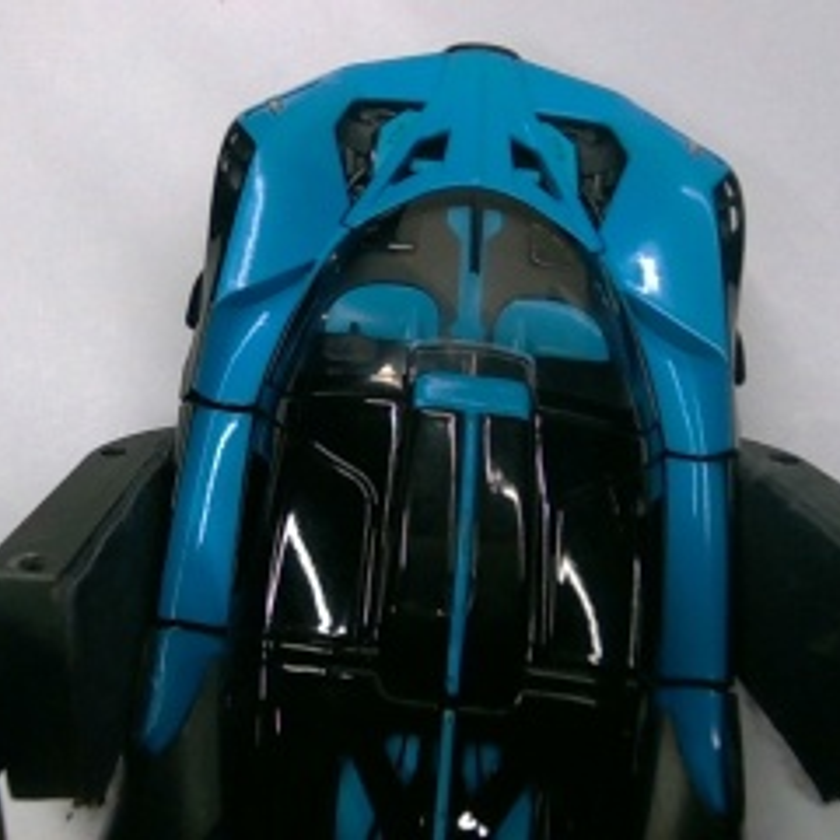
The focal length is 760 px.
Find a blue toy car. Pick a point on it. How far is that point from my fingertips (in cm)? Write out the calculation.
Where the fingertips would meet: pixel (419, 464), depth ≈ 11.2 cm
Blue toy car: pixel (439, 673), depth ≈ 7.3 cm
Forward = object depth − fingertip depth = 7.3 − 11.2 = -3.9 cm
Right of the fingertips ≈ -0.1 cm
Down from the fingertips ≈ 1.8 cm
Straight-line distance = √(forward² + right² + down²) = √((-3.9)² + (-0.1)² + 1.8²) = 4.3 cm
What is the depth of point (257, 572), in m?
0.08
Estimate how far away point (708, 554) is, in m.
0.08
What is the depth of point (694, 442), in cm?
7.8
